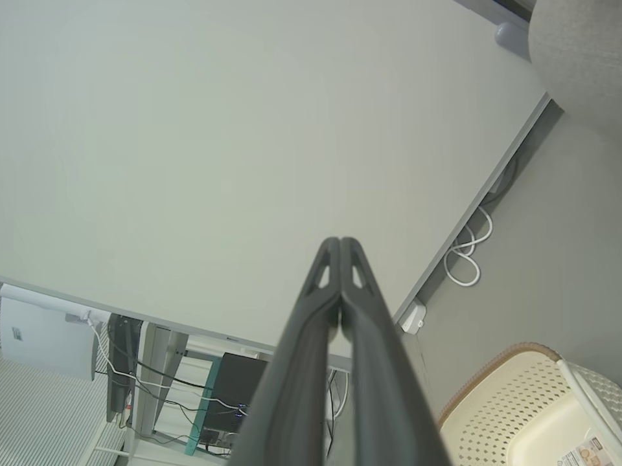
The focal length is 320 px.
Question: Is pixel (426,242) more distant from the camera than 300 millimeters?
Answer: yes

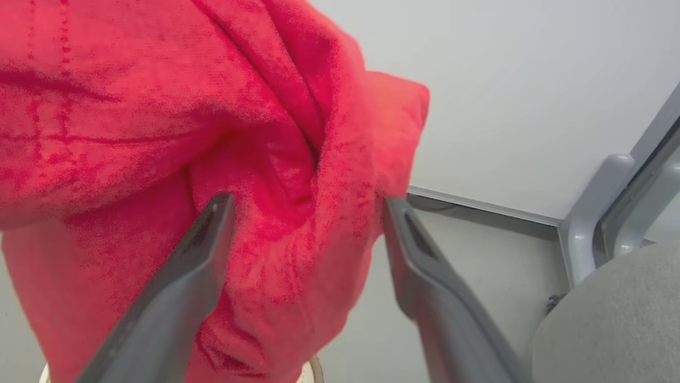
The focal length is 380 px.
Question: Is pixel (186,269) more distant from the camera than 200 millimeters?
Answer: no

